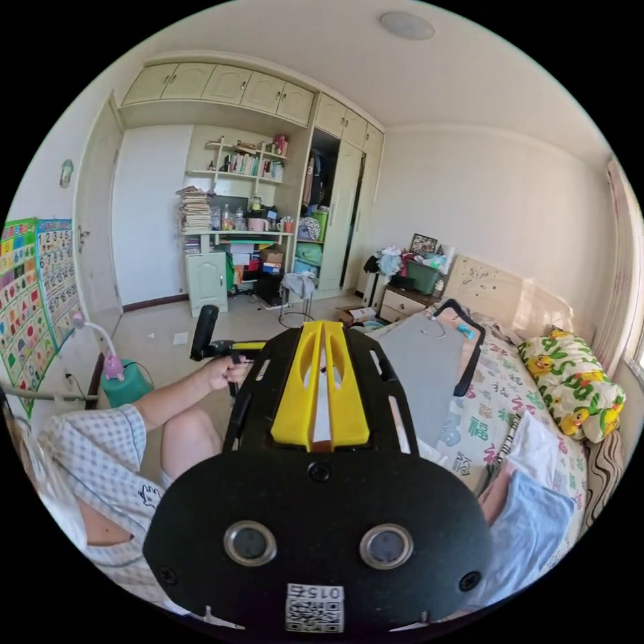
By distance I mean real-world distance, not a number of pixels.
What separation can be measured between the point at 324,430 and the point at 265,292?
2.247 metres

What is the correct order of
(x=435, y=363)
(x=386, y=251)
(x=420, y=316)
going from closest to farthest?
1. (x=435, y=363)
2. (x=420, y=316)
3. (x=386, y=251)

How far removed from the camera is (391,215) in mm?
2446

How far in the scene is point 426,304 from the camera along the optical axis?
1.833 metres

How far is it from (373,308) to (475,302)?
4.208 ft

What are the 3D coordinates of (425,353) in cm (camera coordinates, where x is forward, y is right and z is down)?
(93.6, 56.8, 14.8)

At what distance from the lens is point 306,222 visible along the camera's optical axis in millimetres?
2190

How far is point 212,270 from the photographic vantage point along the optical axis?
5.772ft

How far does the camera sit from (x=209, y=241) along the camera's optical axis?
1666 mm

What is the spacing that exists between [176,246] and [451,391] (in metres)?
2.864

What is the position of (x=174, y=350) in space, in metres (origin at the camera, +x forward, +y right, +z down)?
(1.344, -1.282, 0.213)

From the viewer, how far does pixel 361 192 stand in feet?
7.678

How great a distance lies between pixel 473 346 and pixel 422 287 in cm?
110.7

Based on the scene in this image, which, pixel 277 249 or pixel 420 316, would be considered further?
pixel 277 249

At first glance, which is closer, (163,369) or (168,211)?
(163,369)

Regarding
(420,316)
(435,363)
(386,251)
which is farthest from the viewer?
(386,251)

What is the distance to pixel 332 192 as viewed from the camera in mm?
2122

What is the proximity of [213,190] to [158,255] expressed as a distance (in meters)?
1.042

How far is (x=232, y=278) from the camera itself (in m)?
2.113

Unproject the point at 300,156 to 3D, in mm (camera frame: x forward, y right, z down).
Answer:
(1747, -252, -2052)

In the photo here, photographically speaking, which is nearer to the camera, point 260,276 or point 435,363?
point 435,363

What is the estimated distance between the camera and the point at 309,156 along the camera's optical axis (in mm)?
1782

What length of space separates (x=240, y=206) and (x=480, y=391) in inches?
108.64
